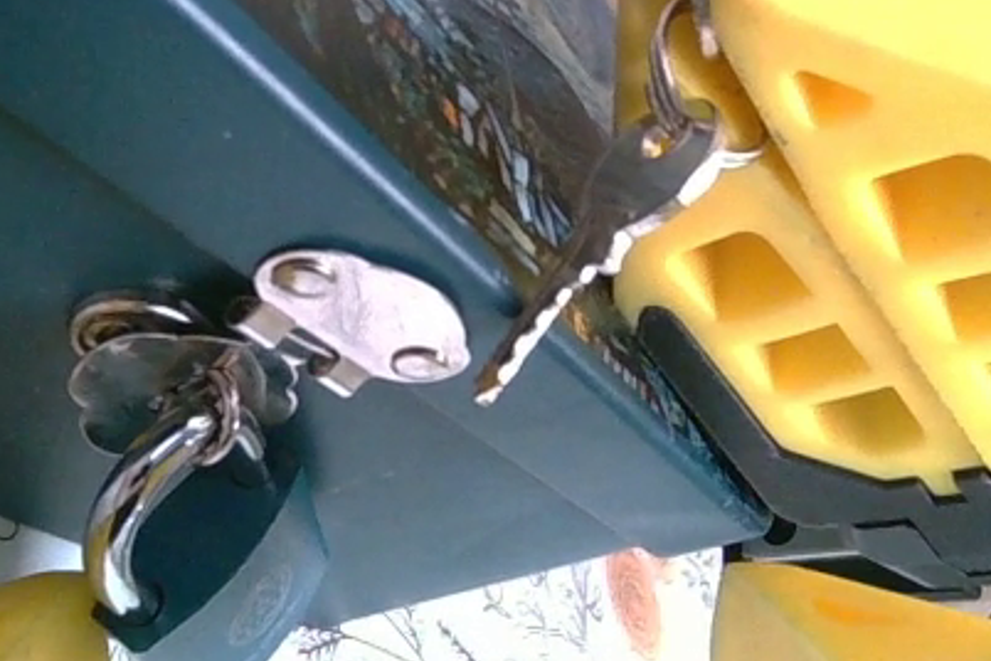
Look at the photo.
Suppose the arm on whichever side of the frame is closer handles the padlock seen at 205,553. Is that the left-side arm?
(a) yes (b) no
a
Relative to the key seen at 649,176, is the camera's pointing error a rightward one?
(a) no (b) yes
a
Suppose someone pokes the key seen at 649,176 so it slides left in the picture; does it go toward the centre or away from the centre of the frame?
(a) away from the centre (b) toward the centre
b
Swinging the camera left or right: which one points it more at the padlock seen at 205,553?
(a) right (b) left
b
